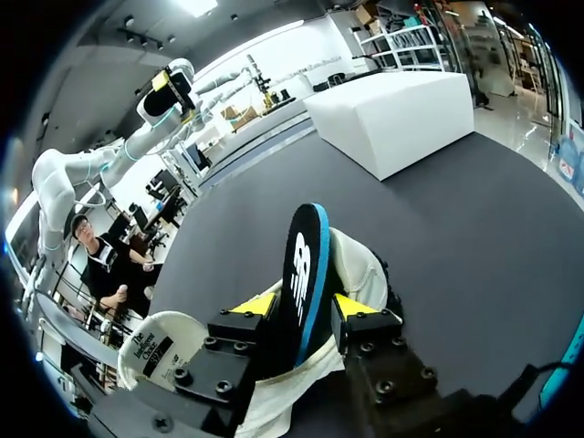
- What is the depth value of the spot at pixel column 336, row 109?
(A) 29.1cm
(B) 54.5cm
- (A)
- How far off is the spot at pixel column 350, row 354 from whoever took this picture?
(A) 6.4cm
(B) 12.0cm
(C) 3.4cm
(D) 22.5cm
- (A)
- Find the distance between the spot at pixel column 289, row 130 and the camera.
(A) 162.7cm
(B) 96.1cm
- (B)
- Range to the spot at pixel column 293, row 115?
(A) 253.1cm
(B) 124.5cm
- (B)
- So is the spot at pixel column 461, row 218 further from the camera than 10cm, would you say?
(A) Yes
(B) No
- (A)
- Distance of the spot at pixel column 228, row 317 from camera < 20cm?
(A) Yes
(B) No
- (A)
